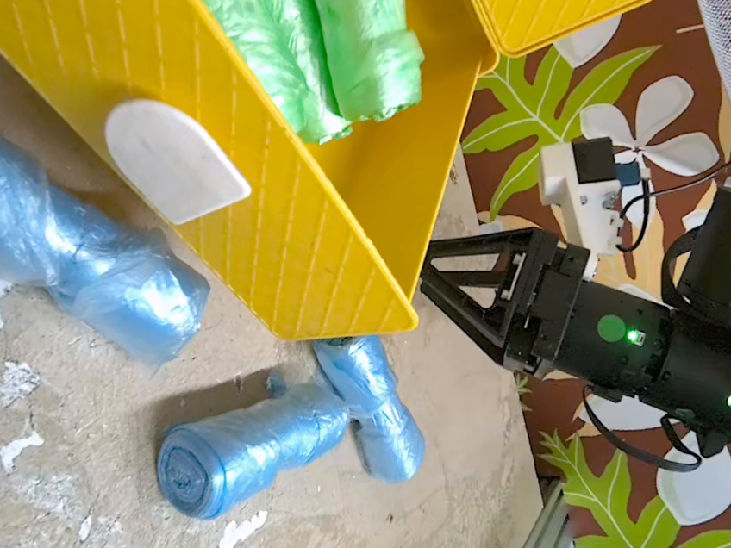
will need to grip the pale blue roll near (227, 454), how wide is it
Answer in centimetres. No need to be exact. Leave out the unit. 4
